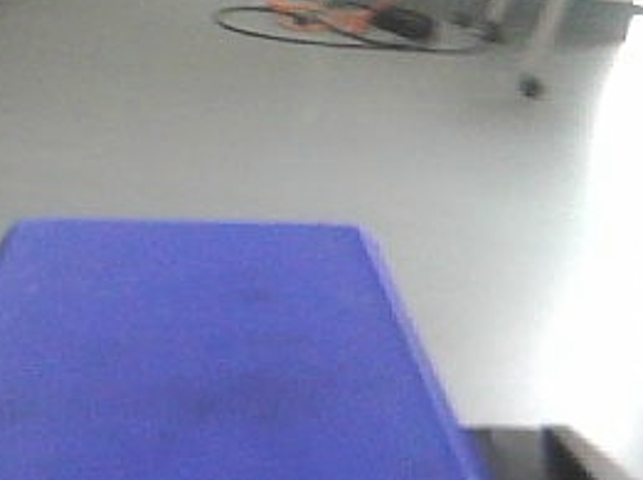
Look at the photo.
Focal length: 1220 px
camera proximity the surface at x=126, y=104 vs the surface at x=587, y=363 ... The surface at x=587, y=363
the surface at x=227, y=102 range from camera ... 3.0 m
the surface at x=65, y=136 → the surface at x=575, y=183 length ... 1.1 m
